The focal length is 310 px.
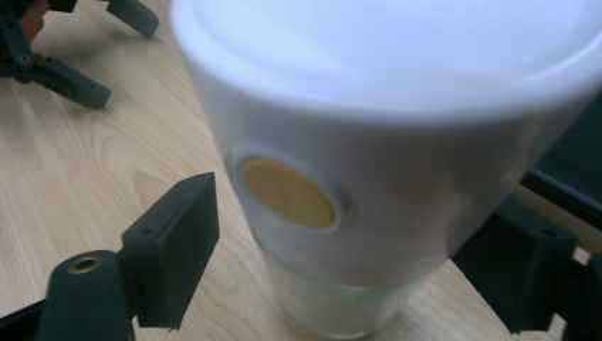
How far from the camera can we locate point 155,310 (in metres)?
0.063

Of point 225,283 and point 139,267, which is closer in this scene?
point 139,267

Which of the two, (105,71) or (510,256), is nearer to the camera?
(510,256)

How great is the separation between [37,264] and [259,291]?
105 mm

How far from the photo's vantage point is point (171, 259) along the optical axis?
63mm

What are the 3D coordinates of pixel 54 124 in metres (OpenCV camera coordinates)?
(-0.159, -0.031, 0.199)

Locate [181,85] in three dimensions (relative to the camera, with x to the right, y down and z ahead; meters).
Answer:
(-0.084, -0.061, 0.217)

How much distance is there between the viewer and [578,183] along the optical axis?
0.451ft

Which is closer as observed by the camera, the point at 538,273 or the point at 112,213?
the point at 538,273

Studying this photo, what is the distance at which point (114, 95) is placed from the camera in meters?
0.214

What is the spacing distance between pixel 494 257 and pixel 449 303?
0.062 meters

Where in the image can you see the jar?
(368, 176)

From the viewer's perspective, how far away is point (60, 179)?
17.1cm

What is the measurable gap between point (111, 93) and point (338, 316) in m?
0.194

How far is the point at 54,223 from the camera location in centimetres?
15.4

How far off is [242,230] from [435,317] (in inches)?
3.55

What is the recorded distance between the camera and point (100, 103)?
0.199 metres

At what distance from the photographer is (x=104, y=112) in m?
0.203
